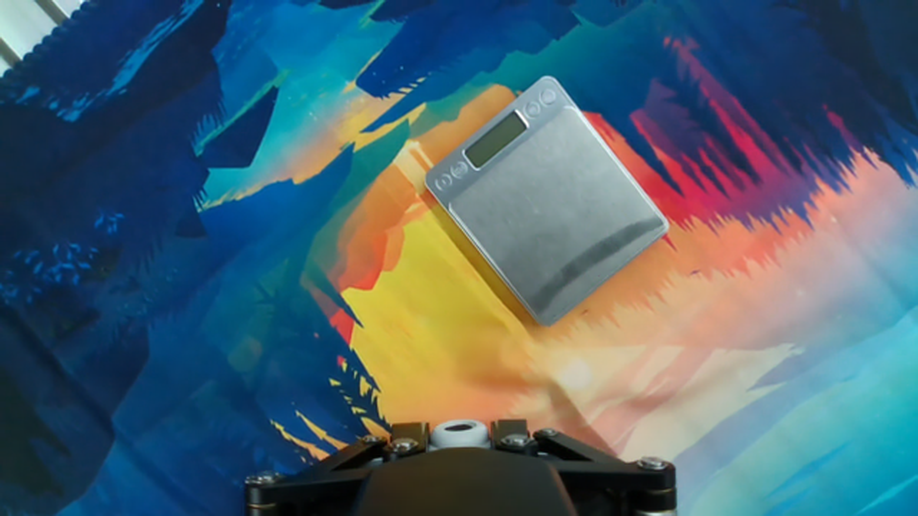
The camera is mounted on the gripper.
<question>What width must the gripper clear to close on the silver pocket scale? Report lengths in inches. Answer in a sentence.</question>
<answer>That'd be about 4.2 inches.</answer>
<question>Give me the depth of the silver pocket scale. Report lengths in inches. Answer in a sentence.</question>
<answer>Its depth is about 16.5 inches.</answer>
